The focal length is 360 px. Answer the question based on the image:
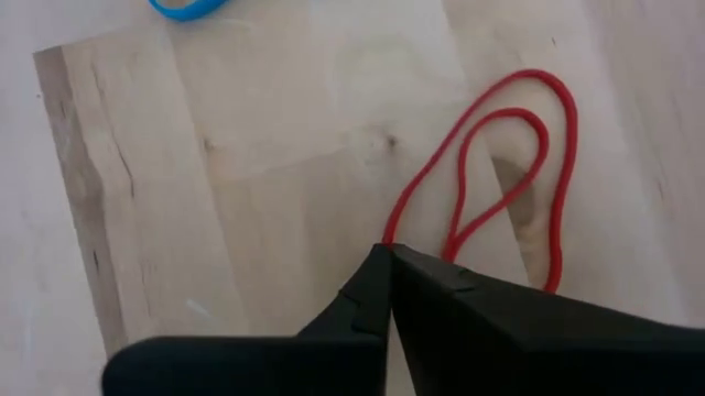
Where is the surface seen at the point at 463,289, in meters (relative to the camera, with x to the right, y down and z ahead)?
(0.022, 0.018, 0.071)

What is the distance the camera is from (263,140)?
13.1 cm

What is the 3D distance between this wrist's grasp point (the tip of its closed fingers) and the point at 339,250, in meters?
0.019

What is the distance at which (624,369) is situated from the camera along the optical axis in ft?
0.115

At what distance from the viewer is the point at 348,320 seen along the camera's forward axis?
6.1 centimetres

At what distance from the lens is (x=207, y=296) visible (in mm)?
126

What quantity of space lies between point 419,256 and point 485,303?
33 millimetres

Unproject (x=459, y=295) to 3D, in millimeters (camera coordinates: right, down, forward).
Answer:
(21, 19, 70)

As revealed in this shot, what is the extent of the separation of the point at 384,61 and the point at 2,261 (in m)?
0.150

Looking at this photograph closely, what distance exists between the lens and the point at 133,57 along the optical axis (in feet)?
0.401

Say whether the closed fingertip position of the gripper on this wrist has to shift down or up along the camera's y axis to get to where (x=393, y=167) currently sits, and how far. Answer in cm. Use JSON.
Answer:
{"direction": "up", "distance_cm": 3.1}

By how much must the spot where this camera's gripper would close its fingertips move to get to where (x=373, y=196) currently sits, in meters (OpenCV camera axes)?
(-0.003, -0.020, 0.021)

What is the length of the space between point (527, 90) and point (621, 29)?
34mm

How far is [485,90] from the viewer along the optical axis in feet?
0.424

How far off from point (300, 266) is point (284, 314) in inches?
0.66

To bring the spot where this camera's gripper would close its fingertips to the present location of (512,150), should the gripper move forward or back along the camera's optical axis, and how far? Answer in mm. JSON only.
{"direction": "forward", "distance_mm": 18}

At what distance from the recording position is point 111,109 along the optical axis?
0.407 ft

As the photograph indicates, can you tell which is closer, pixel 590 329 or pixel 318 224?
pixel 590 329

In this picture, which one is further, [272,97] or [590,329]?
[272,97]

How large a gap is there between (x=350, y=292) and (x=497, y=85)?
9.8cm

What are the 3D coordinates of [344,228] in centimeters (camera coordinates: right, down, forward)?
(-0.3, 1.0, 12.3)

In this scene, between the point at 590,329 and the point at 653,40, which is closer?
the point at 590,329

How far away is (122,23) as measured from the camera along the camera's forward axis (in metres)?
0.122

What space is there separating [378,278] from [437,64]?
8.8 cm

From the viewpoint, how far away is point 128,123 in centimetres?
12.4
